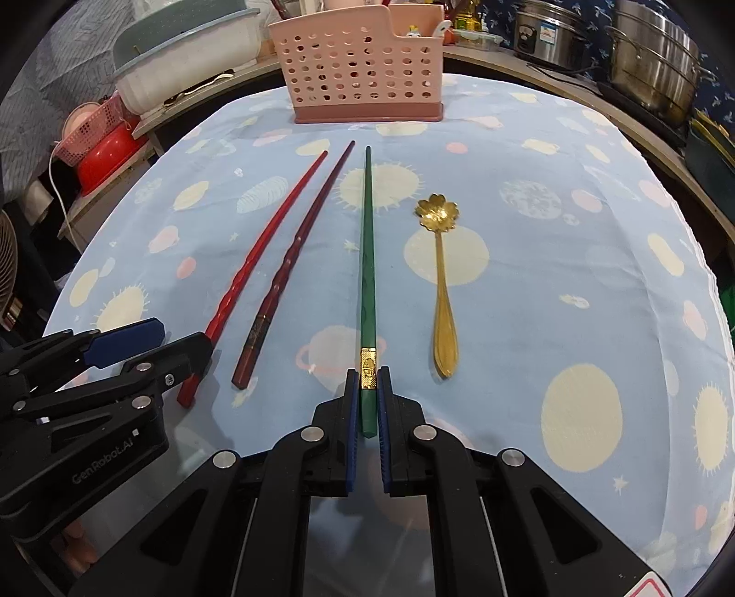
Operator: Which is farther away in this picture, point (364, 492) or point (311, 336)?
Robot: point (311, 336)
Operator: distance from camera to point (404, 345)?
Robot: 13.6 centimeters
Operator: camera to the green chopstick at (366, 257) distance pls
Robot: 16.3 centimeters
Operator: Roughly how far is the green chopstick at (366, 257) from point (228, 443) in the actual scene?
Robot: 12.6 centimeters
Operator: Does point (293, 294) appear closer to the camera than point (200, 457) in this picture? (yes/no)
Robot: no
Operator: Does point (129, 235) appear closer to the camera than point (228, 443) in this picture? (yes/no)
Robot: no
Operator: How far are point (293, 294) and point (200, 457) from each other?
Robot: 10.4 centimeters
